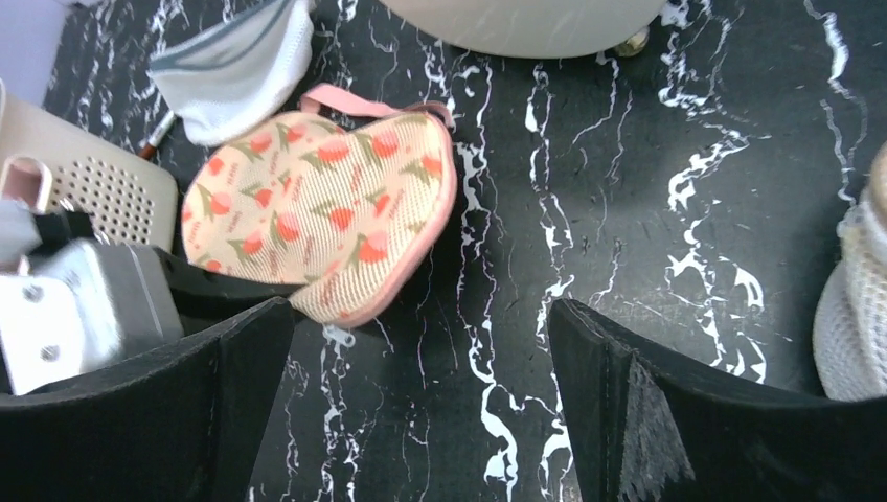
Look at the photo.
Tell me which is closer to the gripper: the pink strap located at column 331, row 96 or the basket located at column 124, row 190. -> The pink strap
